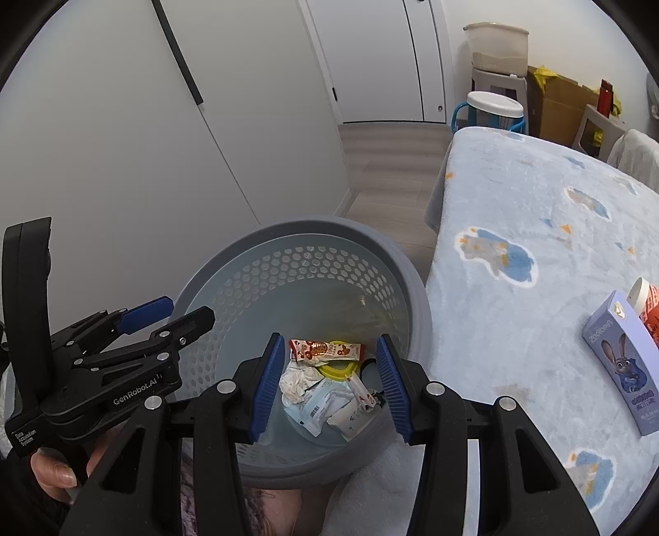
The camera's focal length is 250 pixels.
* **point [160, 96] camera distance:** 27.4 centimeters
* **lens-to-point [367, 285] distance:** 28.7 centimeters
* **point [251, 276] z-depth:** 31.1 centimeters
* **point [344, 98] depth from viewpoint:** 150.6 centimeters
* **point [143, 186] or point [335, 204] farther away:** Point [335, 204]
